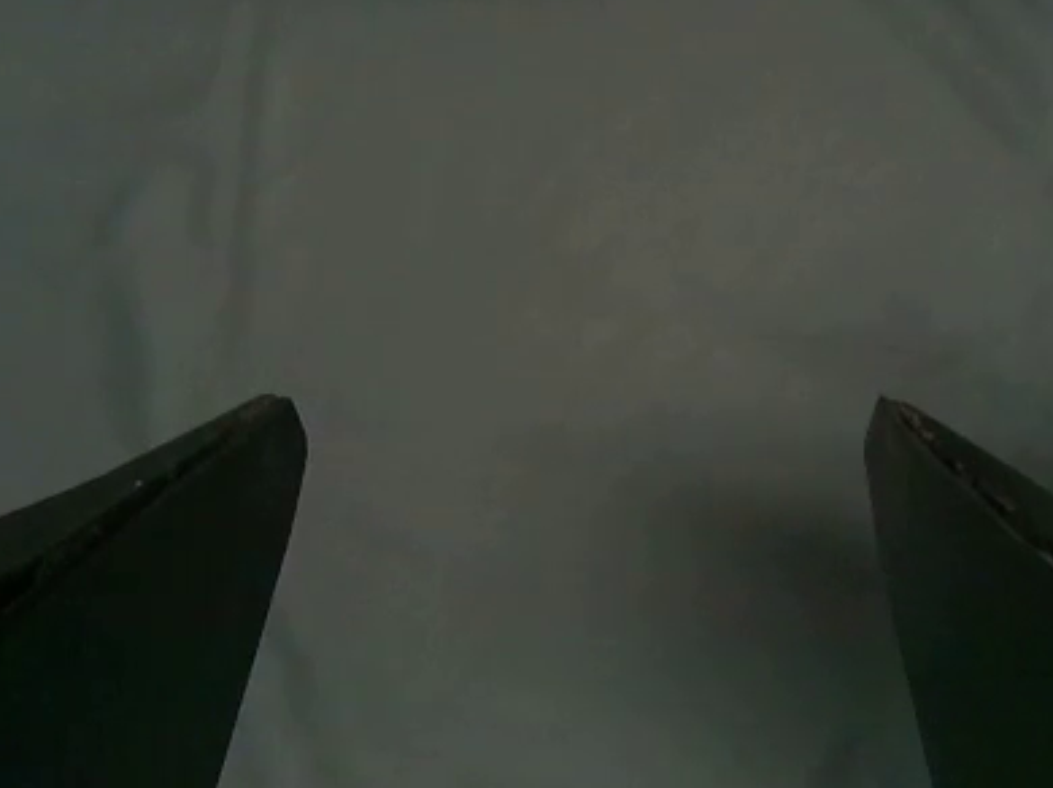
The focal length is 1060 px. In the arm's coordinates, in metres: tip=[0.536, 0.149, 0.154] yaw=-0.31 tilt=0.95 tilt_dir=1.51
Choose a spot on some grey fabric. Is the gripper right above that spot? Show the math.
Grey fabric: at (576, 144)
Spot straight below the gripper: (771, 384)
Gap right in the picture ≈ -0.056 m
Gap up in the picture ≈ 0.066 m
Picture right, in the arm's axes = (cos(yaw), sin(yaw)) = (cos(-0.31), sin(-0.31)) = (0.952, -0.305)
Picture up, in the arm's axes = (-sin(yaw), cos(yaw)) = (0.305, 0.952)
Move = gap right × picture right + gap up × picture up = -0.056 × (0.952, -0.305) + 0.066 × (0.305, 0.952) = (-0.033, 0.080) m
Goal = tip + move = (0.536, 0.149) + (-0.033, 0.080) = (0.503, 0.229) m
Distance to move = √((-0.033)² + 0.080²) = 0.087 m
Lined up (within 0.02 m)? 0.087 ≥ 0.02, so no
